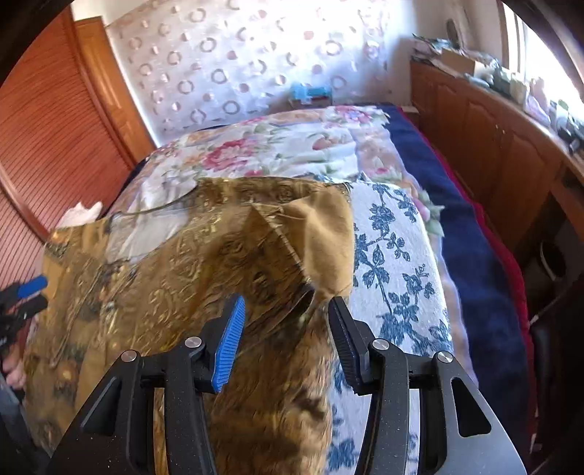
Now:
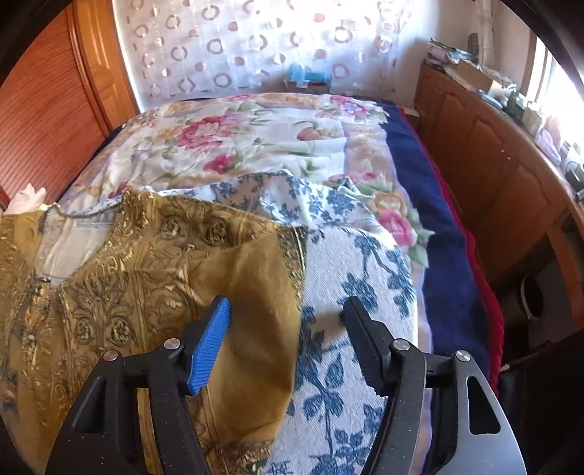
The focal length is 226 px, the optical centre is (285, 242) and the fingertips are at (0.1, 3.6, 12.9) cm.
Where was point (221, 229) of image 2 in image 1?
[287, 192]
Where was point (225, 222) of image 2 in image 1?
[290, 187]
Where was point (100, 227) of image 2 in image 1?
[179, 212]
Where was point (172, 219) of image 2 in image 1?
[247, 192]
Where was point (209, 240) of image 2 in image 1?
[280, 200]
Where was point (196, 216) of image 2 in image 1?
[266, 187]
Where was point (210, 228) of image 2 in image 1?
[278, 193]
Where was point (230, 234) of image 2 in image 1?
[294, 194]
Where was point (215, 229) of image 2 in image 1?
[283, 193]
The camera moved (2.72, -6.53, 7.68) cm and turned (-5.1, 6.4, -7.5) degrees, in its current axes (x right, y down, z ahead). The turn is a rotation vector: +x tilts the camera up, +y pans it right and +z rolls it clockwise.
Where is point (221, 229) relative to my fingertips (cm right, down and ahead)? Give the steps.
Same point in image 1: (287, 192)
Lens distortion: small
With the camera's turn undone = (287, 192) rotated by (5.1, -6.4, 7.5) degrees = (270, 169)
Parallax in y = 169 - 229 = -60 px
Pixels from centre = 169 - 242 = -73 px
Depth = (focal length * move down - pixels from centre * move ahead) / parallax = (226 * (-6.53) - (-73) * 7.68) / (-60) = (-1475.78 - (-560.64)) / (-60) = -915.14 / (-60) = 15.3 cm
Right of the camera ~ -4.5 cm
Down from the camera ~ -0.9 cm
From the fingertips = (right, down, depth) - fingertips = (-4.5, -0.9, 15.3) - (0.1, 3.6, 12.9) = (-4.6, -4.5, 2.4) cm
Would closing now pinch that exact spot? no
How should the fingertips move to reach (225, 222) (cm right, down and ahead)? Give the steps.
Same point in image 1: (290, 187)
Lens distortion: small
With the camera's turn undone = (290, 187) rotated by (5.1, -6.4, 7.5) degrees = (273, 165)
Parallax in y = 165 - 222 = -57 px
Pixels from centre = 165 - 242 = -77 px
Depth = (focal length * move down - pixels from centre * move ahead) / parallax = (226 * (-6.53) - (-77) * 7.68) / (-57) = (-1475.78 - (-591.36)) / (-57) = -884.42 / (-57) = 15.5 cm
Right of the camera ~ -4.3 cm
Down from the camera ~ -1.4 cm
From the fingertips = (right, down, depth) - fingertips = (-4.3, -1.4, 15.5) - (0.1, 3.6, 12.9) = (-4.4, -5.0, 2.6) cm
Would closing now pinch that exact spot? no
